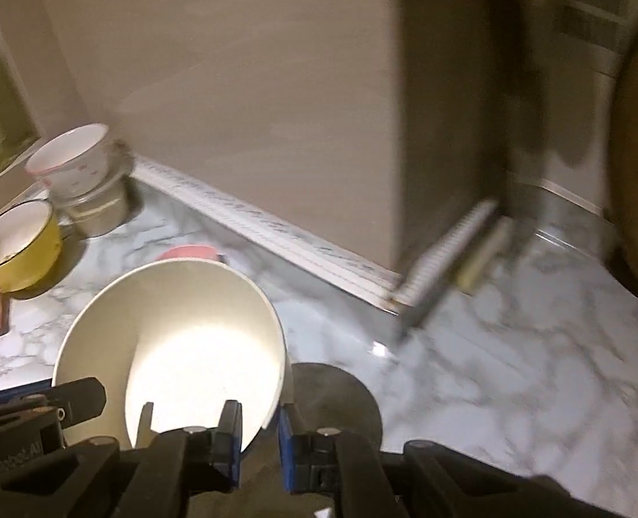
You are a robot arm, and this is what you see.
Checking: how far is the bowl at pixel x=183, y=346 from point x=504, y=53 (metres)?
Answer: 0.311
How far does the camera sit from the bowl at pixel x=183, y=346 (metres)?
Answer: 0.199
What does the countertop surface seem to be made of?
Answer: Marble or a marble-look material
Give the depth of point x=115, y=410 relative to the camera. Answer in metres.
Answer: 0.177
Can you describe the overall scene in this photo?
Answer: A black gripper reaches over a pale, grey-veined countertop toward a large cream container. Smaller cups and bowls, including a yellow one, sit at the left near a plain wall. The wall has a corner, and the counter continues to the right of it.
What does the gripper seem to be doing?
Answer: It seems to be picking up or placing the large cream container on the counter.
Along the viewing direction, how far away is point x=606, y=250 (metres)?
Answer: 0.407
